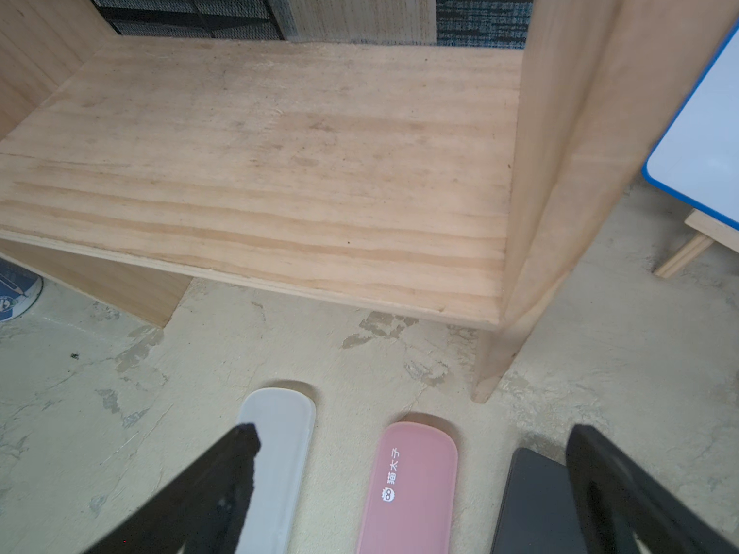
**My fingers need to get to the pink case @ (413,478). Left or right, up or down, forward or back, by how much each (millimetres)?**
The fingertips need to go 1 mm to the left, 219 mm down and 127 mm forward.

